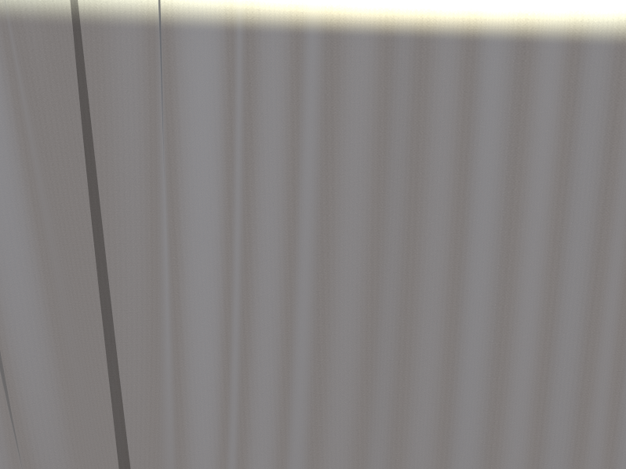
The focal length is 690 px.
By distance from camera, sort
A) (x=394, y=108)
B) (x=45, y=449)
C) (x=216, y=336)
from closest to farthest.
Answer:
(x=394, y=108) < (x=216, y=336) < (x=45, y=449)

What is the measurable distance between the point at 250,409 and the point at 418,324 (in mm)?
332

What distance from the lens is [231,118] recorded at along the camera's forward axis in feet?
3.64

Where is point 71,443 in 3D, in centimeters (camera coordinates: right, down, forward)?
(-44, 39, 133)

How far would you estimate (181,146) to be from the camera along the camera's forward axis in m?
1.06

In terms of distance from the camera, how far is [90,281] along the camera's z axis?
1212mm

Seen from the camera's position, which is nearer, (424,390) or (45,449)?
(424,390)

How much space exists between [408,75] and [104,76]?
46 centimetres

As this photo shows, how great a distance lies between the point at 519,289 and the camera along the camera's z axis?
1.00 meters

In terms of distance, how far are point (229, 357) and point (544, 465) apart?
0.57 meters

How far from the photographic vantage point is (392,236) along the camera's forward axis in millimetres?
1063

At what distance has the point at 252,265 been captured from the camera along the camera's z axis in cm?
112

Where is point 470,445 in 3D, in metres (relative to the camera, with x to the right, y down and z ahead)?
(0.26, 0.35, 1.11)

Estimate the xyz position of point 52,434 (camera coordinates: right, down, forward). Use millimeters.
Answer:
(-467, 363, 1321)

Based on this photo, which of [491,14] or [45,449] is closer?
[491,14]

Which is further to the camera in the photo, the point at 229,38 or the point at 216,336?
the point at 216,336

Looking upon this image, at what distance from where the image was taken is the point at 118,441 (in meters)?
1.29

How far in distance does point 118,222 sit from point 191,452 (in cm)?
42

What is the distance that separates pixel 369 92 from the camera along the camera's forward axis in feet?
3.35

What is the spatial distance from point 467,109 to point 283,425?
2.09 ft

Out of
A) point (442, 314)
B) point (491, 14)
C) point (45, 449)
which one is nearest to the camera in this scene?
point (491, 14)

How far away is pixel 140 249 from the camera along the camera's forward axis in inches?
47.2

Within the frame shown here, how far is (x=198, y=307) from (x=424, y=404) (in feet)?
1.32
